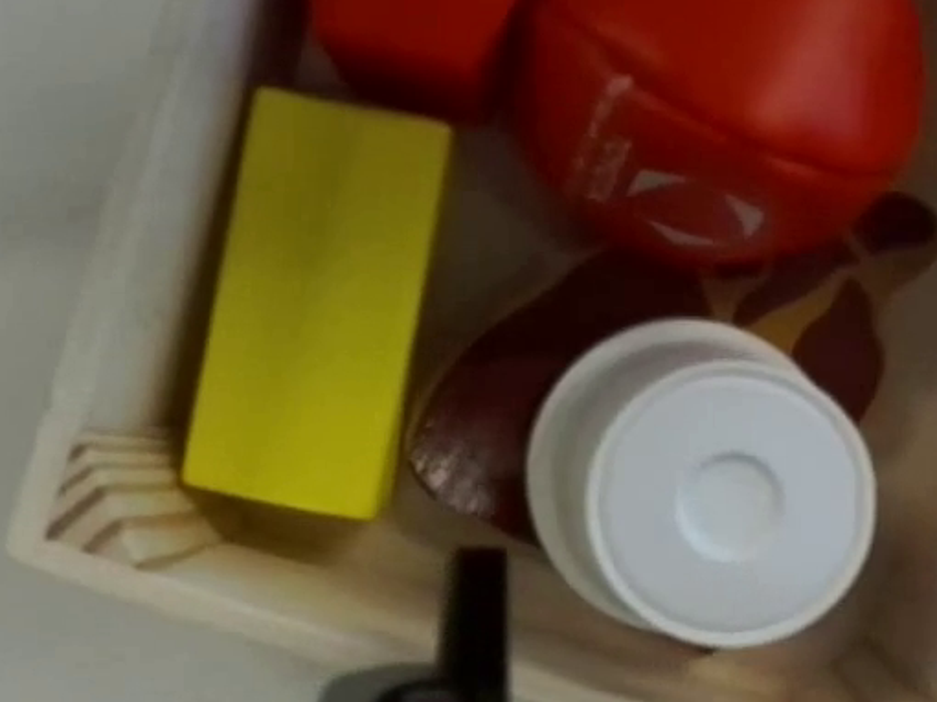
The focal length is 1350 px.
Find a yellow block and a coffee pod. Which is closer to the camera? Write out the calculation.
Yellow block: pixel (316, 305), depth: about 20.0 cm
Coffee pod: pixel (733, 497), depth: about 17.3 cm
Depths: 17.3 < 20.0
Closer: coffee pod
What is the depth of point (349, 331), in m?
0.201
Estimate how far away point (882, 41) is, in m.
0.181
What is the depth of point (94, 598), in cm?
23.7
